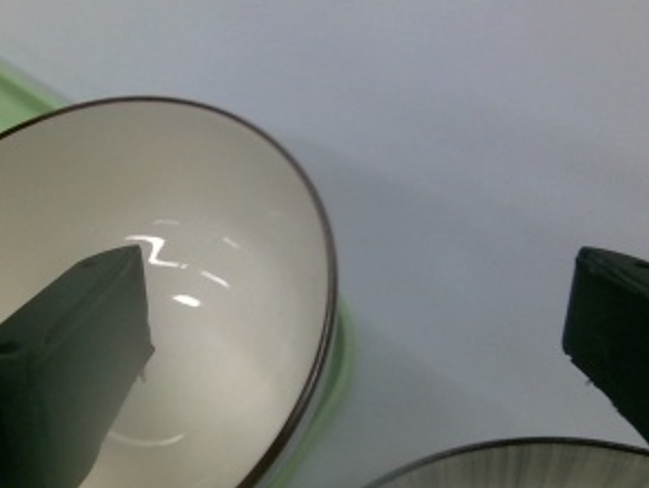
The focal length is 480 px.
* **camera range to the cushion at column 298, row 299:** not in frame
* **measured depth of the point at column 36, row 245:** 5.6 in
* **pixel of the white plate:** column 517, row 475
